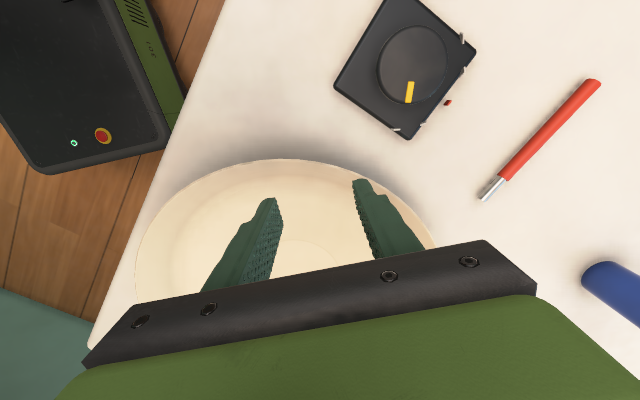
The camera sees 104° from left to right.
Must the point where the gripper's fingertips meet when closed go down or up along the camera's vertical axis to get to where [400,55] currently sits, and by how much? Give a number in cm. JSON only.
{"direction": "up", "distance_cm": 12.9}

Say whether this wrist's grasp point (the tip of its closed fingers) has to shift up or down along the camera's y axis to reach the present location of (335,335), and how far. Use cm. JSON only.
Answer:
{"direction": "down", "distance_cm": 2.6}

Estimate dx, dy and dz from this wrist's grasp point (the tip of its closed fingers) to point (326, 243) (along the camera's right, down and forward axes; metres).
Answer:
(0.011, 0.053, 0.137)

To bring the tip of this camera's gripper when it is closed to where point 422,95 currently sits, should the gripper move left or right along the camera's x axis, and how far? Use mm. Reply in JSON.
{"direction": "right", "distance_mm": 97}

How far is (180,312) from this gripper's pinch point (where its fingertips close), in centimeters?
12.4

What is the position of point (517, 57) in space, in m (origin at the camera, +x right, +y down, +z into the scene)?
(0.198, -0.143, 0.252)

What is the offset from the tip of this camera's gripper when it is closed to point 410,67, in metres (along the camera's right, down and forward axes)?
(0.083, -0.121, 0.037)

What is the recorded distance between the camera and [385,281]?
2.55 inches

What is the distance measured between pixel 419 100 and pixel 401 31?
5.9 cm

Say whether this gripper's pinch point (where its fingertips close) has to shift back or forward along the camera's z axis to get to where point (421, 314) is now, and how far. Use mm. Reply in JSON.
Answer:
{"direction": "back", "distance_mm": 132}

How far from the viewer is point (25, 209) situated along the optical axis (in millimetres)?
1149

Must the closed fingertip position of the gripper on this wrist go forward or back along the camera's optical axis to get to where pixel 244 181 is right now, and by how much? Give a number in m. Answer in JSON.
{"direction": "forward", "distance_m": 0.083}

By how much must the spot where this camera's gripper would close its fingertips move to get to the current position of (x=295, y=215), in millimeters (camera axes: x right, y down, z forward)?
(-27, 16, 117)

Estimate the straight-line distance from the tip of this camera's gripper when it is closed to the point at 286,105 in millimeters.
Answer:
137

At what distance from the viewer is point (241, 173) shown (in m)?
0.25

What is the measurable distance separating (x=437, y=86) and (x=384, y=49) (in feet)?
0.19

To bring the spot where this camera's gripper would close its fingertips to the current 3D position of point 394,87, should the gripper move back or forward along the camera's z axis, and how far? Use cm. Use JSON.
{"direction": "forward", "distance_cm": 4.4}

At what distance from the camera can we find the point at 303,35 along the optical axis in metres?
0.24

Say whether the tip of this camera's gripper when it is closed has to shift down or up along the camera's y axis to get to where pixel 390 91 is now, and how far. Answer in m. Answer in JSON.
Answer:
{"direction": "up", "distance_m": 0.102}

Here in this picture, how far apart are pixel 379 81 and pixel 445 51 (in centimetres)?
6.0
